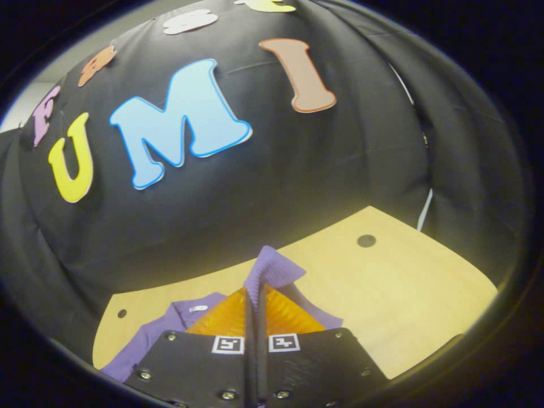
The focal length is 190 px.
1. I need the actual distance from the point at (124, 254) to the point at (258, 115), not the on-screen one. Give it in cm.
63.9 cm or so.
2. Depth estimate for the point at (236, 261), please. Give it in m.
About 0.528 m.
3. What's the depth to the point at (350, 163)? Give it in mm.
It's roughly 497 mm from the lens.
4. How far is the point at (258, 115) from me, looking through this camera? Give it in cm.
39.2 cm from the camera.
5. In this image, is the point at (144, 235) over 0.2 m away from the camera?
Yes
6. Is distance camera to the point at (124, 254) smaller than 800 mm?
Yes
